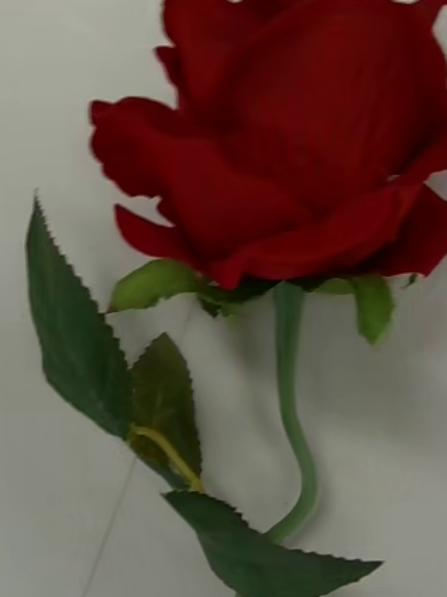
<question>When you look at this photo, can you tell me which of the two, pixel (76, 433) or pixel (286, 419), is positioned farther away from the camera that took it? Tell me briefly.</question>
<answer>Pixel (76, 433) is the farther one.</answer>
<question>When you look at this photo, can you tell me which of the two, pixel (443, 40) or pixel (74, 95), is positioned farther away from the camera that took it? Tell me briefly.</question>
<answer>Pixel (74, 95) is the farther one.</answer>
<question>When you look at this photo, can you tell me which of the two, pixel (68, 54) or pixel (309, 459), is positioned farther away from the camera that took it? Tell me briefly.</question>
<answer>Pixel (68, 54) is the farther one.</answer>
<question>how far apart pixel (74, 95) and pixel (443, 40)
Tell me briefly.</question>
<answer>Looks like 123 millimeters.</answer>
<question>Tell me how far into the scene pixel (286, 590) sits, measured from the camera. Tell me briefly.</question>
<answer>Close to 129 millimeters.</answer>
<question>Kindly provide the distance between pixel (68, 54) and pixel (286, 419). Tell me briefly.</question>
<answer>I'd say 151 millimeters.</answer>
